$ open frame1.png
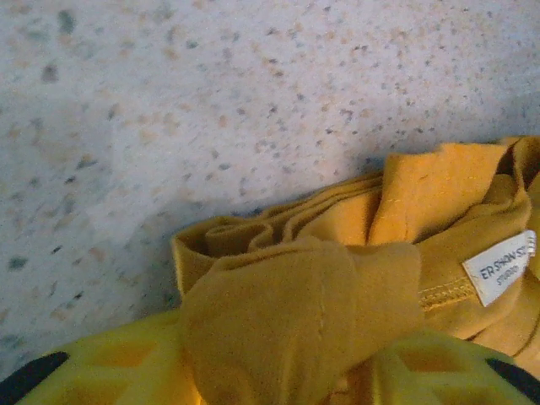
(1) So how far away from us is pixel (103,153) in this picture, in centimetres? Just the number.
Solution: 7.5
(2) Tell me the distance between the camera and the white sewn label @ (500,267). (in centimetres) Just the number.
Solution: 12.9
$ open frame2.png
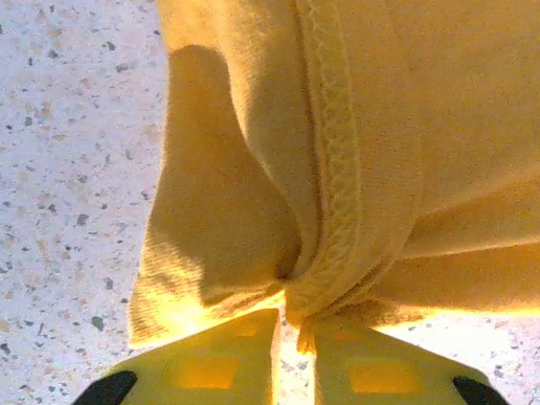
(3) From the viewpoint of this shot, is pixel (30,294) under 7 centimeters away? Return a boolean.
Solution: false
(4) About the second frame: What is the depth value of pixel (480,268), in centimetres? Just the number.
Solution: 9.8
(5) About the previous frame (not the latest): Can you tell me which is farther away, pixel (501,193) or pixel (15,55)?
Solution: pixel (501,193)
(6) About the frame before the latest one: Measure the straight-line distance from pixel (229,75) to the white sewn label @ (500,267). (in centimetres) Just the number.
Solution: 12.6
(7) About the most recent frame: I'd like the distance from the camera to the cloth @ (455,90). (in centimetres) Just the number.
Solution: 9.1
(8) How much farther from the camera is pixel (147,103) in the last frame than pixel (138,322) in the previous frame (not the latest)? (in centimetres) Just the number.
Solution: 2.3
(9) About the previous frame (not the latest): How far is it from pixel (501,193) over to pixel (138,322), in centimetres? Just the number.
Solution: 15.6
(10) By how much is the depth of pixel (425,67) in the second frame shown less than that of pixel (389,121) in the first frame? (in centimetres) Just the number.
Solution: 4.1
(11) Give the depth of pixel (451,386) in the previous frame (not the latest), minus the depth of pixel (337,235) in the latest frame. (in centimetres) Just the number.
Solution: -2.7
